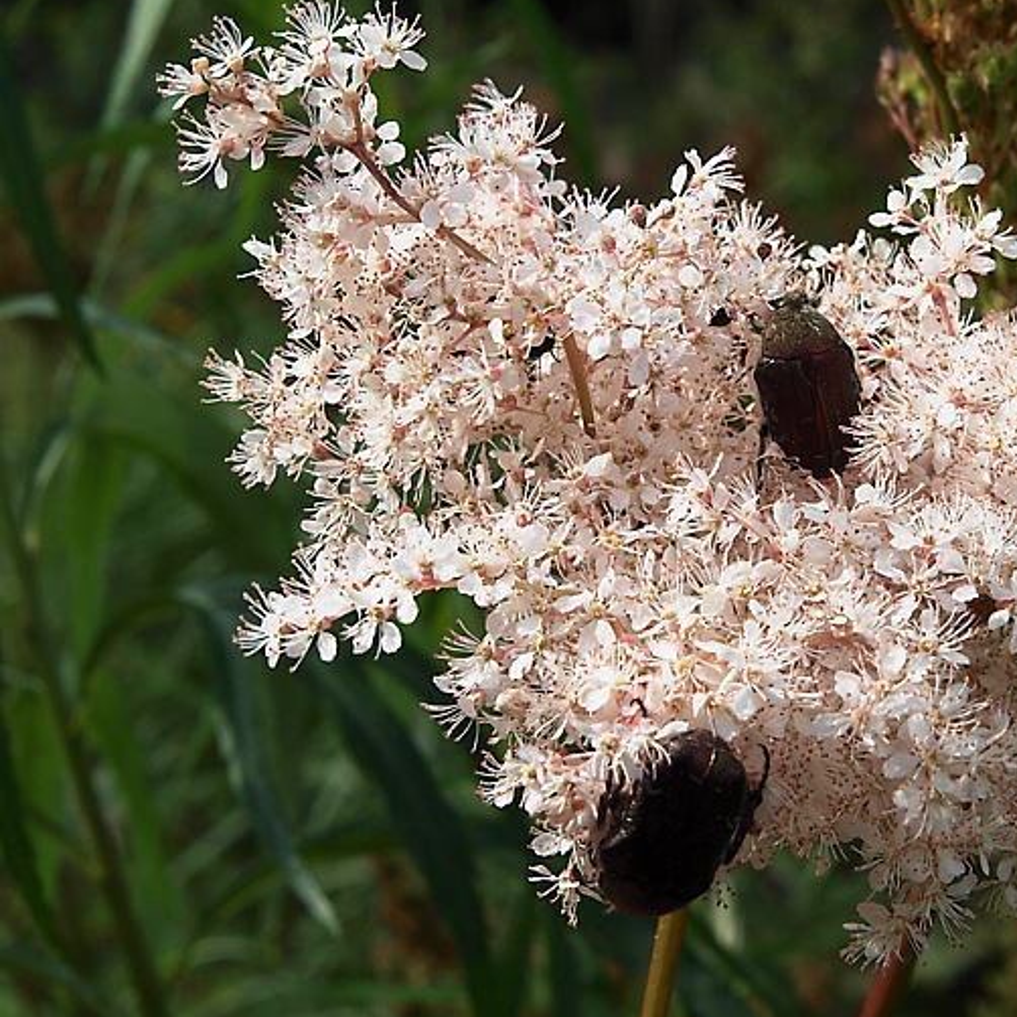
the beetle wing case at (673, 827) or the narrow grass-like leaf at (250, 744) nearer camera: The beetle wing case.
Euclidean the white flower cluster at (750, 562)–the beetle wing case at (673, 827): 1 inch.
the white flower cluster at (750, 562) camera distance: 10 inches.
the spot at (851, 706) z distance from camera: 10 inches.
